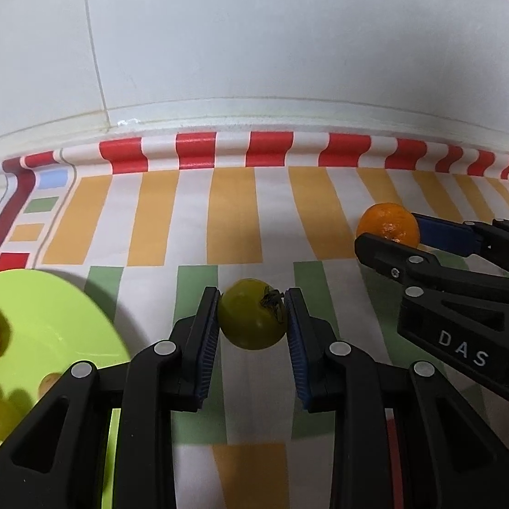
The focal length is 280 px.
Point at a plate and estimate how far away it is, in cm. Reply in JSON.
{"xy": [40, 326], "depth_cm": 13.5}
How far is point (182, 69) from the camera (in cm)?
21.1
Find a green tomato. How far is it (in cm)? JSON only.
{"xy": [252, 319], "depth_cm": 9.5}
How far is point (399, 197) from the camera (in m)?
0.244
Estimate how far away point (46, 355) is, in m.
0.125
